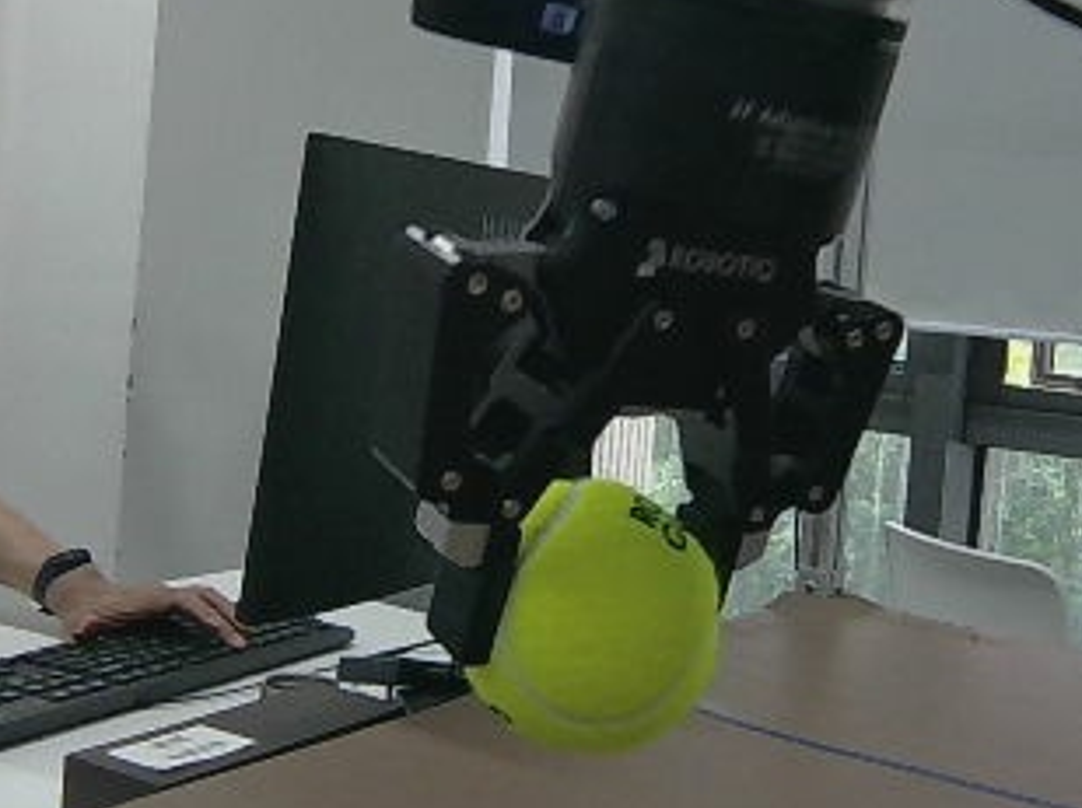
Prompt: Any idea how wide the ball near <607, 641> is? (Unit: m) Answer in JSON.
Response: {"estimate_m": 0.06}

